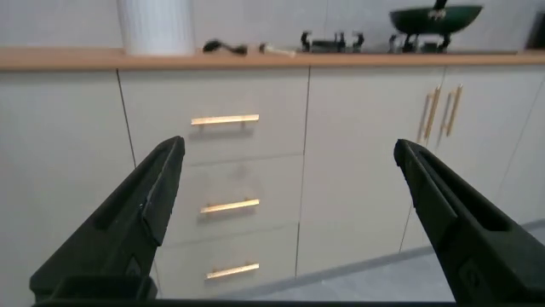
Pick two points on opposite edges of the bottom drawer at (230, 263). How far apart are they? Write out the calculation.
Actual span: about 36.4 cm
Edges: (159, 276), (295, 253)
Span in the image = sqrt((295 - 159)^2 + (276 - 253)^2) = 138 px
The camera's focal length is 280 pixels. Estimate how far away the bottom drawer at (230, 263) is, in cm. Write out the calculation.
Distance = focal length * actual span / span in the image = 280 * 36.4 / 138 = 73.9 cm
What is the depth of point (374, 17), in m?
1.053
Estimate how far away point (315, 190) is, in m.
0.714
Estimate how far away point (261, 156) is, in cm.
62.7
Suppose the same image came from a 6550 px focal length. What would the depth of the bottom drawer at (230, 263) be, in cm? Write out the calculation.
Distance = focal length * actual span / span in the image = 6550 * 36.4 / 138 = 1727.7 cm
